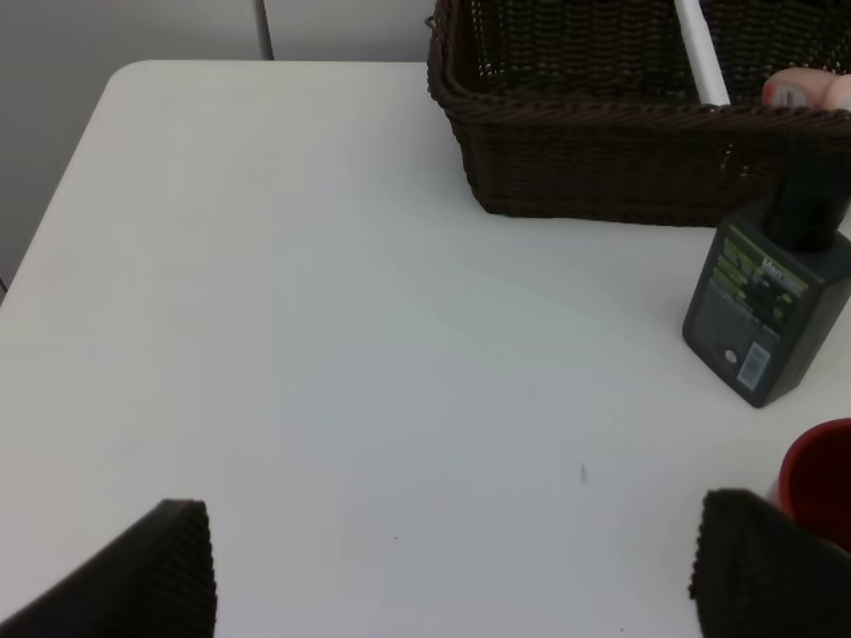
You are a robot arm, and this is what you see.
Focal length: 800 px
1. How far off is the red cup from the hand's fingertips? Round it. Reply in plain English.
The straight-line distance between the gripper tips and the red cup is 28cm.
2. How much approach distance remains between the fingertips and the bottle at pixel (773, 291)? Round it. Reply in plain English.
The bottle at pixel (773, 291) lies ahead of the gripper tips, along the gripper axis, by 25cm.
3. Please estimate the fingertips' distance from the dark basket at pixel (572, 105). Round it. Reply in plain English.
Distance from the fingertips to the dark basket: 36cm.
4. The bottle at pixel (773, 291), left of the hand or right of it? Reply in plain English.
To grasp the bottle at pixel (773, 291), the jaws have to slide right.
